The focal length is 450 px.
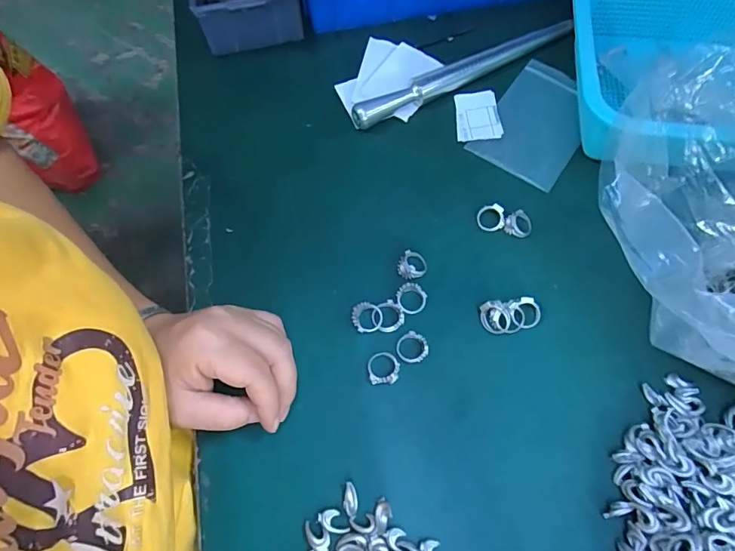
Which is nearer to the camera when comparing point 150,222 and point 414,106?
point 414,106

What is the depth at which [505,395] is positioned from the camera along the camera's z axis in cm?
31.2

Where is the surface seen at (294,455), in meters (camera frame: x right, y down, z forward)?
(-0.048, 0.118, 0.296)

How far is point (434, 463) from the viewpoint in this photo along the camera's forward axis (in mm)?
296

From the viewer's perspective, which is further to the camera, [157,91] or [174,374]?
[157,91]

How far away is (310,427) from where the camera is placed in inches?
11.89

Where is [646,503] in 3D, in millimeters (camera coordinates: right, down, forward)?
(170, 139, 275)

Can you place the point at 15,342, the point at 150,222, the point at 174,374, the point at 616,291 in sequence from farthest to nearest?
the point at 150,222, the point at 616,291, the point at 174,374, the point at 15,342

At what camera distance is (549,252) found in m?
0.350

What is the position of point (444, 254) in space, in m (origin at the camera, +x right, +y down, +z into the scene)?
(0.059, -0.016, 0.348)

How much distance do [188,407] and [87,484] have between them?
0.075m

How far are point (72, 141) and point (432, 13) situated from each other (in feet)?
3.912

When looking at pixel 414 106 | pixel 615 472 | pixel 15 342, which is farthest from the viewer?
pixel 414 106

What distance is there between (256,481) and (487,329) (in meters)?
0.188

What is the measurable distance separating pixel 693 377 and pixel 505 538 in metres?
0.170

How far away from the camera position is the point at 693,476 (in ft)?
0.889

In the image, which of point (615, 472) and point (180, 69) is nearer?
point (615, 472)

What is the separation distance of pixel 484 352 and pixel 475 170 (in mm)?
154

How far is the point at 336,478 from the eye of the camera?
29.0cm

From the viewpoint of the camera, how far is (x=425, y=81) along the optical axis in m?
0.391

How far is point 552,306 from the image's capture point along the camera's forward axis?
0.337m

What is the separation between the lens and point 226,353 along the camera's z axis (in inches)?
10.06

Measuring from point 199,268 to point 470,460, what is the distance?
0.791ft
